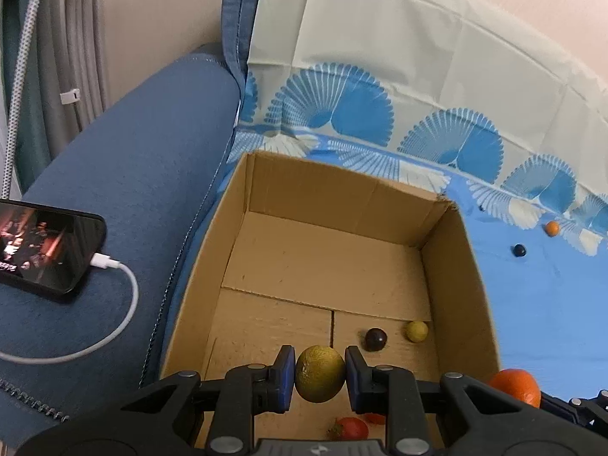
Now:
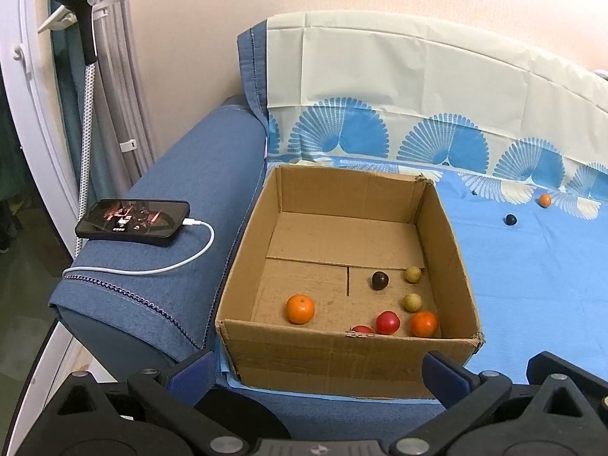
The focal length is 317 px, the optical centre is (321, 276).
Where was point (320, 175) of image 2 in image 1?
[308, 172]
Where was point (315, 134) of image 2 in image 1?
[302, 105]
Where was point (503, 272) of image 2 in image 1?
[509, 322]
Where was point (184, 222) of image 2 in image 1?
[94, 261]
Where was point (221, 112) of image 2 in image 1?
[186, 63]
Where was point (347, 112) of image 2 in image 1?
[348, 84]
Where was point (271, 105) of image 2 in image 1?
[252, 60]
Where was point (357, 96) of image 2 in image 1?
[365, 67]
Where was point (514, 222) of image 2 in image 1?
[522, 254]
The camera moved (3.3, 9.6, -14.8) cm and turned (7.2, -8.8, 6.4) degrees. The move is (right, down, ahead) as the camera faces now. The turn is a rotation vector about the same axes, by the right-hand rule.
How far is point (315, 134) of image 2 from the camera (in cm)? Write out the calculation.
Match in image 1: (302, 105)
Lens distortion: too large to triangulate
Depth ≈ 74.2 cm
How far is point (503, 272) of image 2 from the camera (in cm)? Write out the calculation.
Match in image 1: (509, 322)
Lens distortion: too large to triangulate
Depth ≈ 53.4 cm
